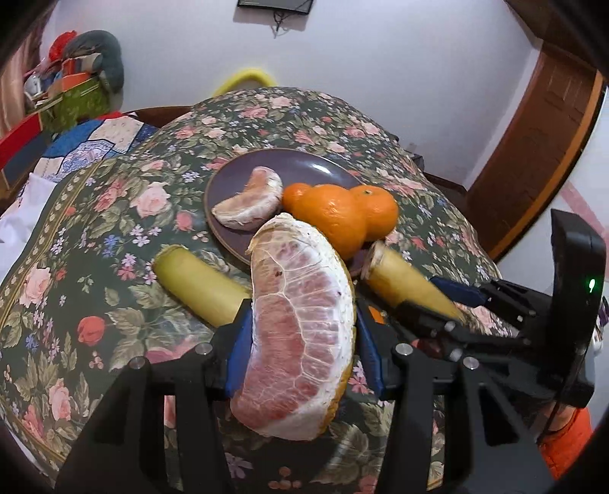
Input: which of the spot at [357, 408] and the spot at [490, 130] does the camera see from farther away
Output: The spot at [490, 130].
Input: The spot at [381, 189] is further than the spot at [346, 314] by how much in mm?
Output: 128 mm.
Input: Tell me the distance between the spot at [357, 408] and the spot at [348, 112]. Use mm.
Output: 683 mm.
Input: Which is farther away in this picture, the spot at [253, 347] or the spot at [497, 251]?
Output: The spot at [497, 251].
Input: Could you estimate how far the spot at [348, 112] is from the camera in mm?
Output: 590 mm.
